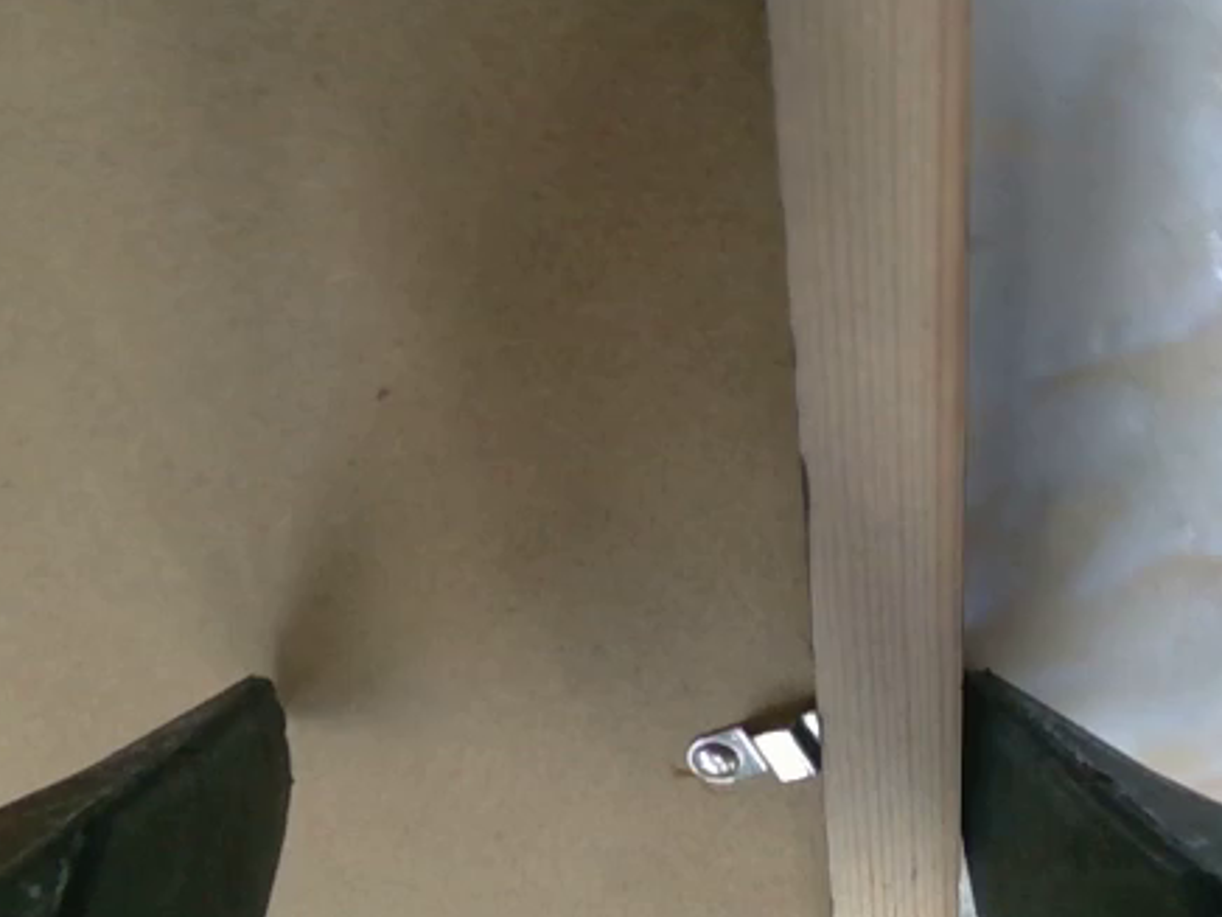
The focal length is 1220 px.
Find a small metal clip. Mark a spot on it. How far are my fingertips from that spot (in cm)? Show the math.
Where the fingertips would meet: pixel (618, 697), depth ≈ 14.9 cm
Small metal clip: pixel (769, 744), depth ≈ 15.0 cm
Ahead = object depth - fingertip depth = 15.0 - 14.9 = 0.1 cm
Right of the fingertips ≈ 1.9 cm
Down from the fingertips ≈ 0.6 cm
Total distance = √(ahead² + right² + down²) = √(0.1² + 1.9² + 0.6²) = 2.0 cm
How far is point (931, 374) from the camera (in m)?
0.118
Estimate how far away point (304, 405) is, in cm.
13.4
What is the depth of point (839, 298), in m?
0.116
